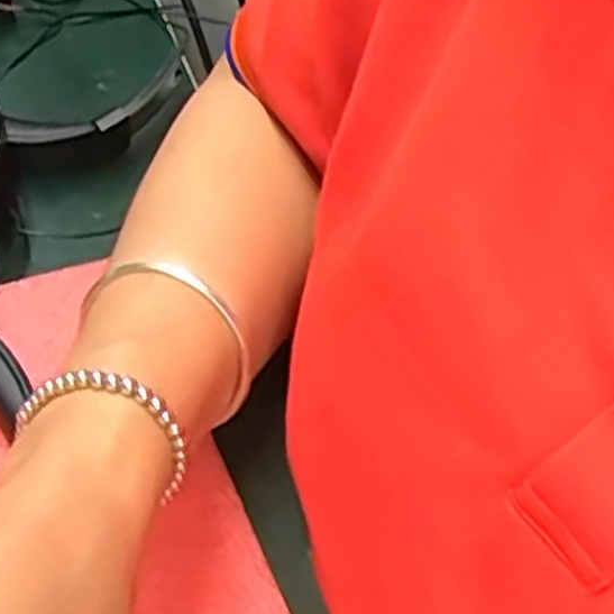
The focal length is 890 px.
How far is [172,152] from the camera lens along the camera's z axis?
13.18 inches

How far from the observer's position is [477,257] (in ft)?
0.749

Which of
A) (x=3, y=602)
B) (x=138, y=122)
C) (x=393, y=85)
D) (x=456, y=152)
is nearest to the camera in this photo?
(x=3, y=602)

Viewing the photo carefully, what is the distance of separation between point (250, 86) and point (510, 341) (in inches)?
6.26

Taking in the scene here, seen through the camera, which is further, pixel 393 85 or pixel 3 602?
pixel 393 85

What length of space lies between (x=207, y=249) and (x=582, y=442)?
13.0cm

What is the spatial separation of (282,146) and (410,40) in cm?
7.9

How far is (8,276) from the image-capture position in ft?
1.243

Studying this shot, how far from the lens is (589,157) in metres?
0.209

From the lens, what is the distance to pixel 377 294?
24.7cm

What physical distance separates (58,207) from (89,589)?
0.251 metres

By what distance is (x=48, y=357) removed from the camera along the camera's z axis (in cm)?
35.0

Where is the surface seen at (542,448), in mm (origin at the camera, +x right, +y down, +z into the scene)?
(55, 34, 219)

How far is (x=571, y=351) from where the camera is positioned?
215mm

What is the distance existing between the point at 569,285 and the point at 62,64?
0.311m

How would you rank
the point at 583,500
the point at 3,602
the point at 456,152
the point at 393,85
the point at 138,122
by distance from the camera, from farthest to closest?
the point at 138,122, the point at 393,85, the point at 456,152, the point at 583,500, the point at 3,602

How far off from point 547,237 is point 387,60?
74 millimetres

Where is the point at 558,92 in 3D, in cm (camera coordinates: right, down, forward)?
(5.6, -4.8, 21.4)

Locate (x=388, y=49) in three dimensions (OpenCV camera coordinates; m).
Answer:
(0.022, -0.071, 0.256)

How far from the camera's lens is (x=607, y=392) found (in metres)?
0.209

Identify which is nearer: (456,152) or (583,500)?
(583,500)

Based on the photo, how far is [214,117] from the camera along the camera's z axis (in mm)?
334

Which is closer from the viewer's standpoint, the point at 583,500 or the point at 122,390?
the point at 583,500
